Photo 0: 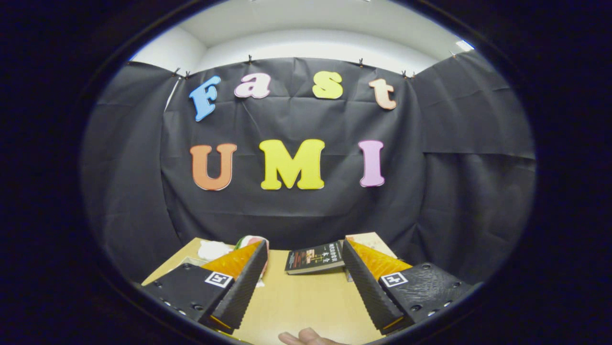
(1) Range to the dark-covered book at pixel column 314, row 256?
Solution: 57.5 centimeters
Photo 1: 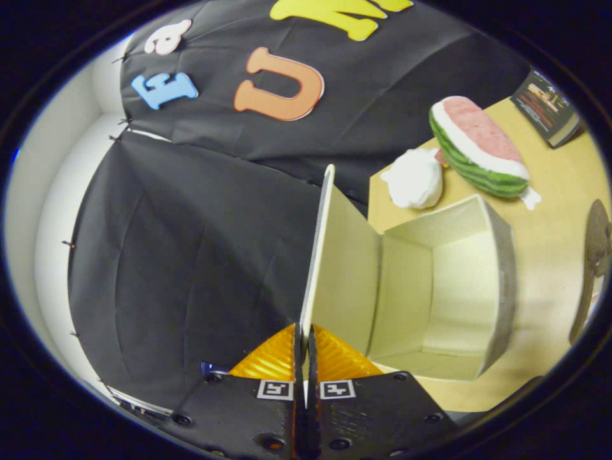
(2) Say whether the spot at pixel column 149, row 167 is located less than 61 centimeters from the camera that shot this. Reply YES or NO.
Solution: NO
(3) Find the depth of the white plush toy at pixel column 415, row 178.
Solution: 41.8 centimeters
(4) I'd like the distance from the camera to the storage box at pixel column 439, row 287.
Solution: 33.8 centimeters
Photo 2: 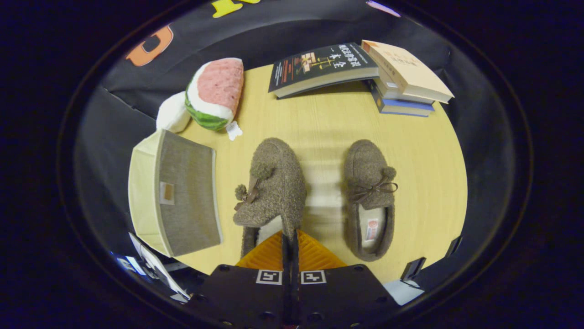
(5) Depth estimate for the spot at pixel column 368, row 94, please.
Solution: 30.8 centimeters
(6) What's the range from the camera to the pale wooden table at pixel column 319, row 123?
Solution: 31.3 centimeters
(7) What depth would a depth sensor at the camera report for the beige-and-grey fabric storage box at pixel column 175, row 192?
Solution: 20.2 centimeters
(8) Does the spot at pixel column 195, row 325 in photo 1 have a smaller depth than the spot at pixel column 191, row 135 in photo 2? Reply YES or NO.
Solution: NO
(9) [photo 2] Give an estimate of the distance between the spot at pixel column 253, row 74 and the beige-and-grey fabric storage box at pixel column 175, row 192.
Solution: 48.2 centimeters
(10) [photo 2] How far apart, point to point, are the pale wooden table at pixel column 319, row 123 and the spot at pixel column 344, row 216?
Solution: 22.9 centimeters
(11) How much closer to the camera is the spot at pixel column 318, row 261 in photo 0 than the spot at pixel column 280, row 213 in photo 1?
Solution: 43.6 centimeters
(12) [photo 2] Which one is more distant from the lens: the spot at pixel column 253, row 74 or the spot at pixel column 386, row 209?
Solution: the spot at pixel column 253, row 74
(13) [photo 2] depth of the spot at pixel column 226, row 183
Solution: 31.5 centimeters
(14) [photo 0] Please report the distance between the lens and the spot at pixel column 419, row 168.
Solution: 84.4 centimeters
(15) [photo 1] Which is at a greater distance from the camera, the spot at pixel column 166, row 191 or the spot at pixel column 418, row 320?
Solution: the spot at pixel column 166, row 191
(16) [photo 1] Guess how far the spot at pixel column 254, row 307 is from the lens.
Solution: 88.1 centimeters
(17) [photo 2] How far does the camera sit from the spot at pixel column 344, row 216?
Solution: 24.8 centimeters
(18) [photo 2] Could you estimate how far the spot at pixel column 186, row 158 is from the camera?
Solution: 24.9 centimeters
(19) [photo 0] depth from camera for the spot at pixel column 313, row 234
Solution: 84.6 centimeters
